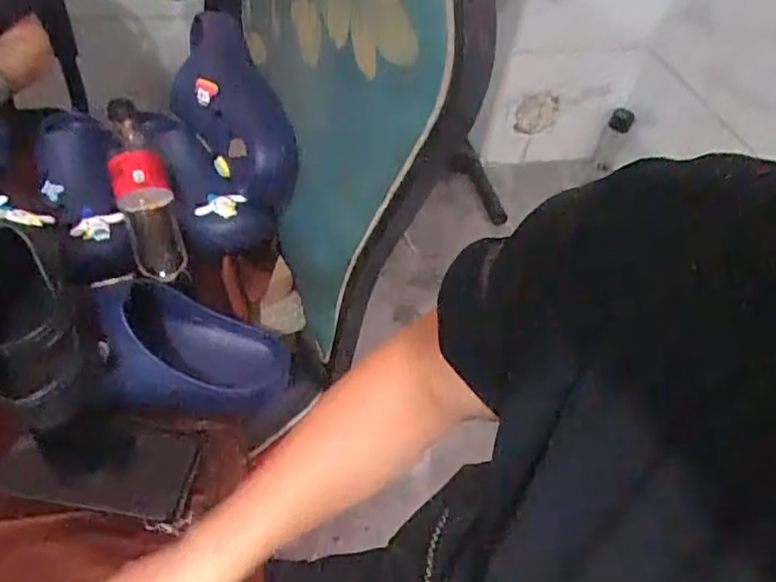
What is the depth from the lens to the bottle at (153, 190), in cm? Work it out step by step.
Edges: (119, 97), (166, 282)
Actual span across the view ≈ 21.8 cm
Apparent span = sqrt((166 - 119)^2 + (282 - 97)^2) = 191 px
Focal length ≈ 610 px
Distance = focal length * actual span / apparent span = 610 * 21.8 / 191 = 69.6 cm
